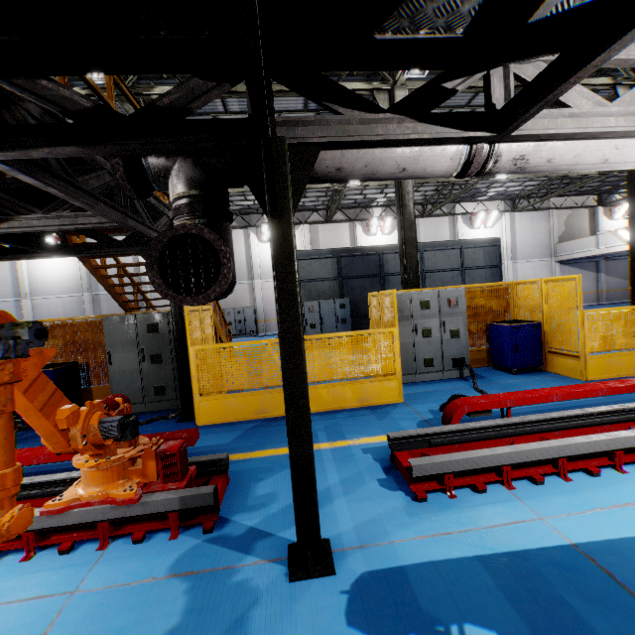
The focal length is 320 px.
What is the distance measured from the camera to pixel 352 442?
4.76 meters

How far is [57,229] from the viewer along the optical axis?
14.1ft

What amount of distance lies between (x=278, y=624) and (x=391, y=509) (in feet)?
4.80

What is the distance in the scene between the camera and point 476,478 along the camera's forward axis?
11.3 ft

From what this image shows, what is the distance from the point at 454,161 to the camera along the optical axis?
9.38ft

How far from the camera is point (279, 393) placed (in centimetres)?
611

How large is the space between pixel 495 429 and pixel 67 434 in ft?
15.7

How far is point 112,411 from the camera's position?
3316mm

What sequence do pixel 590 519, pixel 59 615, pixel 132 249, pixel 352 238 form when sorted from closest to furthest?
pixel 59 615 < pixel 590 519 < pixel 132 249 < pixel 352 238

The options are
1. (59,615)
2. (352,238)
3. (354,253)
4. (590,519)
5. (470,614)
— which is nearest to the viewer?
(470,614)

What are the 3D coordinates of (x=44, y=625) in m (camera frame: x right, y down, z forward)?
(-1.95, 2.19, 2.26)

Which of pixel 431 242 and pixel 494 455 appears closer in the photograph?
pixel 494 455

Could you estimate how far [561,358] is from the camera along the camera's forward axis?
7.27 metres

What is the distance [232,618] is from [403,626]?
1154mm

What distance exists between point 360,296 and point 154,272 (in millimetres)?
13097

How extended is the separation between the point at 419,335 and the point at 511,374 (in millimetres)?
2429

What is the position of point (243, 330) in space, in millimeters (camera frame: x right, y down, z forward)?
(-5420, 982, 23281)

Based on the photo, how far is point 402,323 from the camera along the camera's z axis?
757 cm

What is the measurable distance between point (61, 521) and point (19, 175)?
10.2 ft

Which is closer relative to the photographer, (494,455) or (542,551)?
(542,551)

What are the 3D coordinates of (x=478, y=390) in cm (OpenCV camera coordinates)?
(330, 149, 651)

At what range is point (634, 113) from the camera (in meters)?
2.79

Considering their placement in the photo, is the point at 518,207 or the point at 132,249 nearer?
the point at 132,249
